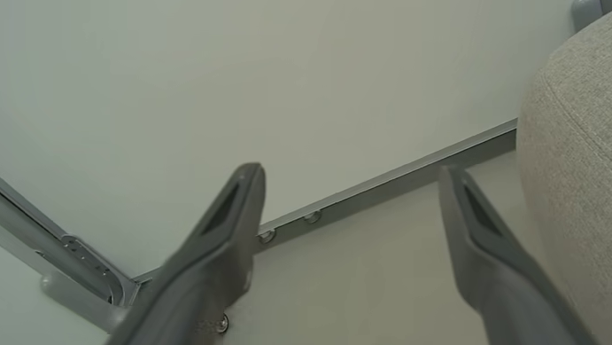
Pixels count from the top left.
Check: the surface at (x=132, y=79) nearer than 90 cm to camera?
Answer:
Yes
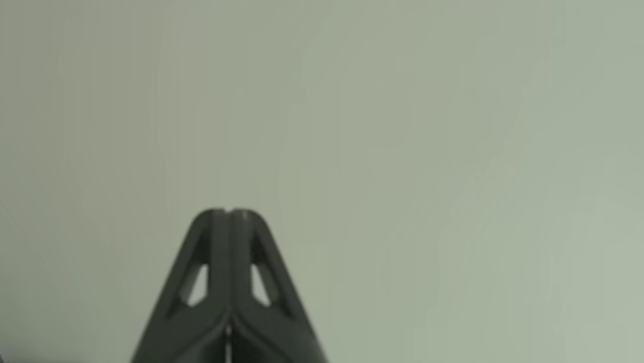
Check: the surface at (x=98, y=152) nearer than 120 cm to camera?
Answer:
Yes
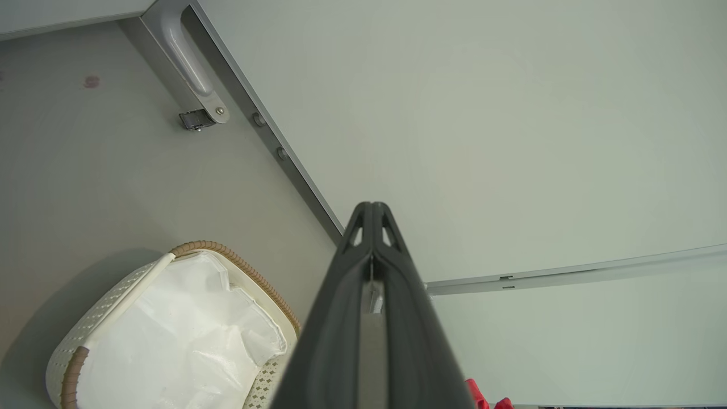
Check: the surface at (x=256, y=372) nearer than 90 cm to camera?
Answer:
Yes
